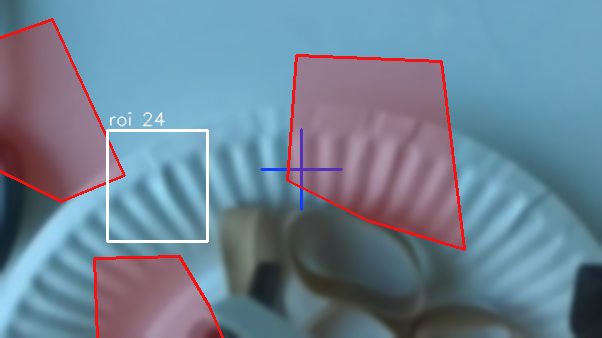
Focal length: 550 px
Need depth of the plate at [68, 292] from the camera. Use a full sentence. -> Along the camera's viewing axis, the plate at [68, 292] is 18 cm out.
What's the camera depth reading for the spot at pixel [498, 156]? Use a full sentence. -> The spot at pixel [498, 156] lies at roughly 17 cm from the camera.
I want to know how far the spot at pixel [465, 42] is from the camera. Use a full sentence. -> In camera coordinates, the spot at pixel [465, 42] has a depth of 18 cm.
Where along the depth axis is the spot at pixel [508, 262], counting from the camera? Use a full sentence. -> The spot at pixel [508, 262] is at a depth of 18 cm.
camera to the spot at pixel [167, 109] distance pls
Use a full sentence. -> From where the picture was taken, the spot at pixel [167, 109] is about 18 cm away.
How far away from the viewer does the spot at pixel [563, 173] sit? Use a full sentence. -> The distance from the camera to the spot at pixel [563, 173] comes out to 18 cm.
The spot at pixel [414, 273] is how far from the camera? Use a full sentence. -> The z-distance from the camera to the spot at pixel [414, 273] is 18 cm.
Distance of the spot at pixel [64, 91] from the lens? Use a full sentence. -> The spot at pixel [64, 91] sits 19 cm from the camera.
